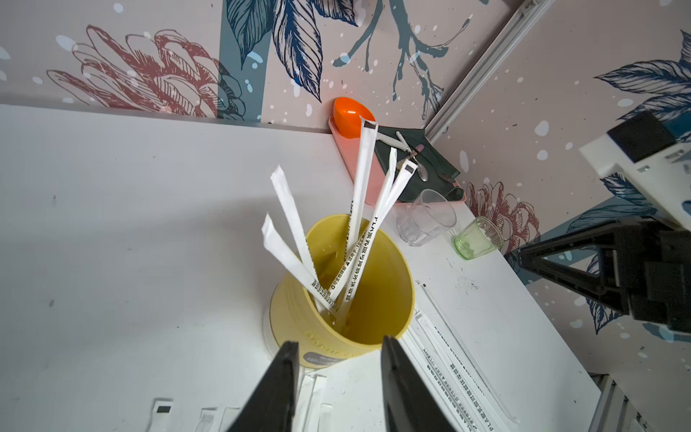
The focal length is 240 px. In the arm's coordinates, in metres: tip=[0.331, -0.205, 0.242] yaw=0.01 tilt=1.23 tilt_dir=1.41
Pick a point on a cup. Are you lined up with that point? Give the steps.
Cup: pixel (428, 218)
Spot straight below the gripper: (246, 405)
Error right in the image ≈ 0.242 m
Error up in the image ≈ 0.254 m
Image right, in the arm's axes = (cos(yaw), sin(yaw)) = (cos(0.01), sin(0.01)) = (1.000, 0.010)
Image up, in the arm's axes = (-sin(yaw), cos(yaw)) = (-0.010, 1.000)
Move = error right * image right + error up * image up = 0.242 * (1.000, 0.010) + 0.254 * (-0.010, 1.000) = (0.239, 0.256) m
Goal = tip + move = (0.331, -0.205) + (0.239, 0.256) = (0.570, 0.051) m
Distance to move = sqrt(0.239^2 + 0.256^2) = 0.350 m
Lined up (within 0.02 m)? 0.350 >= 0.02, so no
